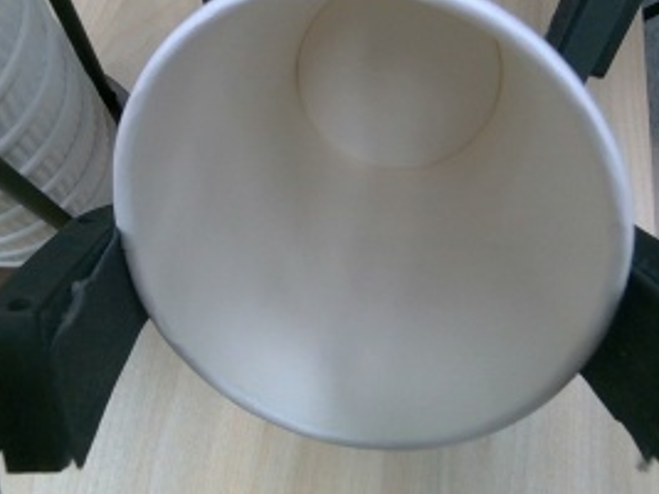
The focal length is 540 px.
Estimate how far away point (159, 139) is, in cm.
8.3
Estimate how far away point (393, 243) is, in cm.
12.0
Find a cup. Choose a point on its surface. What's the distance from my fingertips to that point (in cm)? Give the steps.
Where the fingertips would meet: pixel (334, 233), depth ≈ 11.4 cm
Cup: pixel (371, 198), depth ≈ 13.4 cm
Ahead = object depth − fingertip depth = 13.4 − 11.4 = 2.0 cm
Right of the fingertips ≈ 1.1 cm
Down from the fingertips ≈ -0.7 cm
Straight-line distance = √(ahead² + right² + down²) = √(2.0² + 1.1² + (-0.7)²) = 2.4 cm
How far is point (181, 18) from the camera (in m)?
0.261
